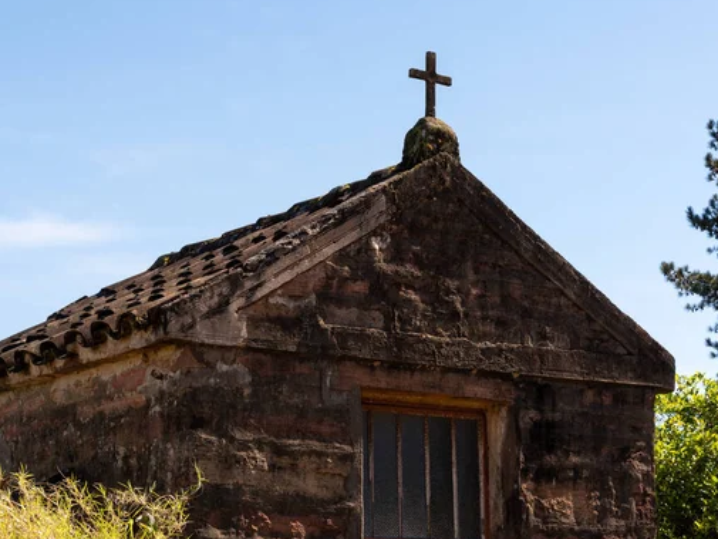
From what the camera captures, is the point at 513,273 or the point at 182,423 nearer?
the point at 182,423

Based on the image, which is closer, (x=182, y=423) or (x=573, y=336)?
(x=182, y=423)

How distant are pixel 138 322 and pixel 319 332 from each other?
1223 millimetres

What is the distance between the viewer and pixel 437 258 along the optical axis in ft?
33.0

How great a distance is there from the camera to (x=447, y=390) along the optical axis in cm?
987

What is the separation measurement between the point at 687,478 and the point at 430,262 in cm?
703

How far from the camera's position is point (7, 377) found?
34.2 ft

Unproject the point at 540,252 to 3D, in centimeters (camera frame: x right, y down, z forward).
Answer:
(134, -13, 1048)

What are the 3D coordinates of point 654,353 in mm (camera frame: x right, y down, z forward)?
(2267, 643, 10865)

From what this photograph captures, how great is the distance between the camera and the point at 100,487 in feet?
29.0

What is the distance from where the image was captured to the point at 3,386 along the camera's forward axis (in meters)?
10.6

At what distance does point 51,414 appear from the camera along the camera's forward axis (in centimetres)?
1011

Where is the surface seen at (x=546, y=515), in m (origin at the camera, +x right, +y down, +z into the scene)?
(1.34, 1.76, 10.14)

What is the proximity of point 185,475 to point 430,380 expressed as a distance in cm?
197

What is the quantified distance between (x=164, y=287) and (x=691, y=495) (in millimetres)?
8156

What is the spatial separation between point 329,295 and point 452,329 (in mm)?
1027

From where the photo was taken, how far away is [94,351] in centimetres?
942

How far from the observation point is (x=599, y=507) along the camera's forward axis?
34.2ft

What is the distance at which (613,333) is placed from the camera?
1072cm

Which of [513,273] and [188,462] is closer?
[188,462]

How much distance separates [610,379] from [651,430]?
593 millimetres
